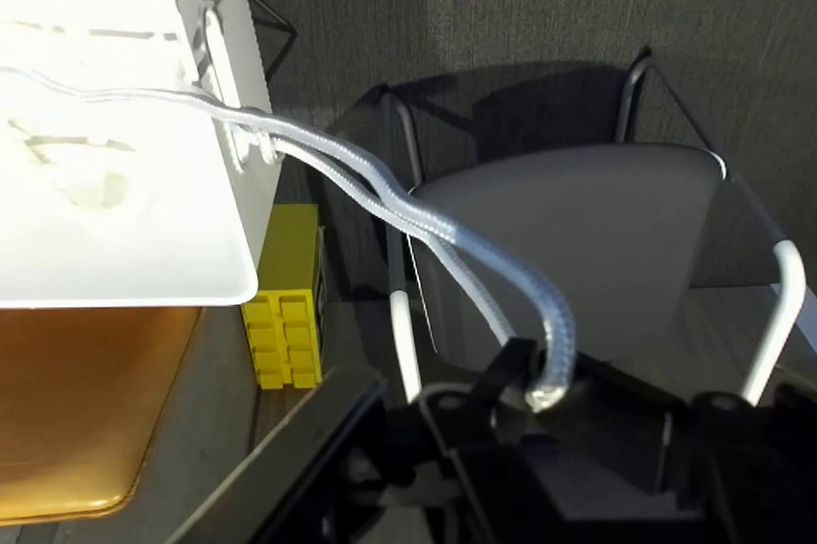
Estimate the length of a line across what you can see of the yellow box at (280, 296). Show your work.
Physical size: about 42.7 cm
Endpoints: (279, 204), (282, 390)
Size in the image = sqrt((282 - 279)^2 + (390 - 204)^2) = 186 px
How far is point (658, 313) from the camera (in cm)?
113.8
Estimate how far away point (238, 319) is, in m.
1.299
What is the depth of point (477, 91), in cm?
130.4
